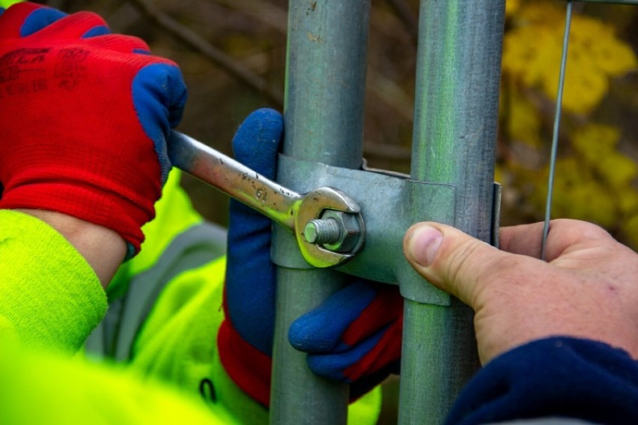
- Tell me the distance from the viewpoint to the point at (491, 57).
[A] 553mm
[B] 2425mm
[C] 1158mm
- [A]
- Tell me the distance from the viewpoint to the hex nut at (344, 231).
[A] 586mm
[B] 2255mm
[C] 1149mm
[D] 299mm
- [A]
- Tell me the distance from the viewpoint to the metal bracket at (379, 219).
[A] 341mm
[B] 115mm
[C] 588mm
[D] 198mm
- [C]
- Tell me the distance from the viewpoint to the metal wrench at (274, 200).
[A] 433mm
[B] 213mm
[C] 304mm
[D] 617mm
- [D]
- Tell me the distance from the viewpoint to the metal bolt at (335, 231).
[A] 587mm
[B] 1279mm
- [A]
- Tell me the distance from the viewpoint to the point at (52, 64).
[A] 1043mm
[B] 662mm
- [B]
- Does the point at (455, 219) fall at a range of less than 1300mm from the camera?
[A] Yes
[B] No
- [A]
